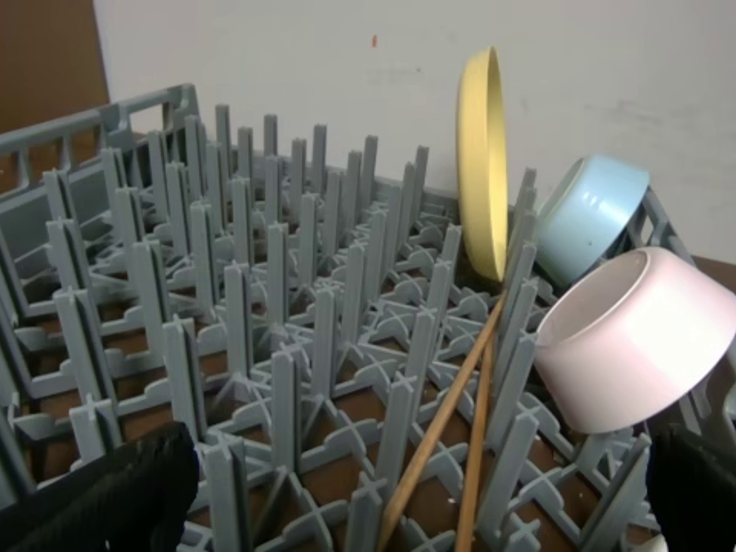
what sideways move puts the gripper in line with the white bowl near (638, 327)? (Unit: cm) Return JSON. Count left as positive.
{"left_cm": -10.9}
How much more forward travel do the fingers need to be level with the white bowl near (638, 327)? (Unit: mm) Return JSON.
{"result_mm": 136}
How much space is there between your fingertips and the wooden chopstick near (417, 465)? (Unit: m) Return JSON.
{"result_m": 0.162}
